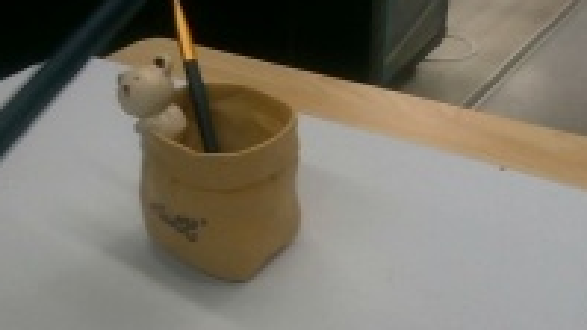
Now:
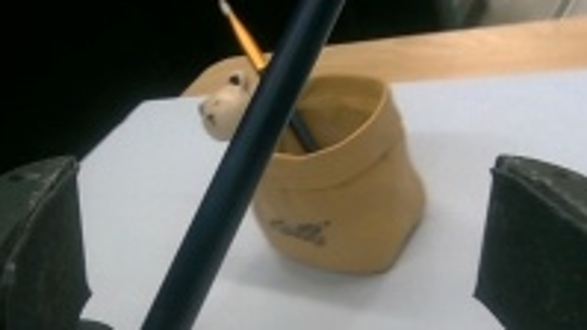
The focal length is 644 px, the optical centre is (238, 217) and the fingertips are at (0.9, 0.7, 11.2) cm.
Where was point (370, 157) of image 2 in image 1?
[261, 174]
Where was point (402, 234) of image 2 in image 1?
[269, 252]
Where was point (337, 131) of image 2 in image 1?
[239, 140]
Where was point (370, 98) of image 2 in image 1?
[277, 121]
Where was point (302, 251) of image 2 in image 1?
[173, 241]
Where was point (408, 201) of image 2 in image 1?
[283, 224]
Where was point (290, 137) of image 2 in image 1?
[195, 132]
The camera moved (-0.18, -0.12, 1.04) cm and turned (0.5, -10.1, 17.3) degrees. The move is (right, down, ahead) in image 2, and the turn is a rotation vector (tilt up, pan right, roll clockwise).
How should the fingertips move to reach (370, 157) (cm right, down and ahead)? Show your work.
Same point in image 1: (261, 174)
Lens distortion: small, but the point shifts too little to triangulate reliably
Depth ≈ 27.4 cm
Right of the camera = (x - centre x) × depth / focal length = (370 - 238) × 27.4 / 644 = 5.6 cm
Down from the camera = (y - centre y) × depth / focal length = (157 - 217) × 27.4 / 644 = -2.6 cm
From the fingertips = (right, down, depth) - fingertips = (5.6, -2.6, 27.4) - (0.9, 0.7, 11.2) = (4.7, -3.3, 16.2) cm
Between the fingers? no
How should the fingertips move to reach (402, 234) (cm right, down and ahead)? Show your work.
Same point in image 1: (269, 252)
Lens distortion: small, but the point shifts too little to triangulate reliably
Depth ≈ 30.5 cm
Right of the camera = (x - centre x) × depth / focal length = (402 - 238) × 30.5 / 644 = 7.8 cm
Down from the camera = (y - centre y) × depth / focal length = (234 - 217) × 30.5 / 644 = 0.8 cm
From the fingertips = (right, down, depth) - fingertips = (7.8, 0.8, 30.5) - (0.9, 0.7, 11.2) = (6.9, 0.1, 19.3) cm
Between the fingers? no
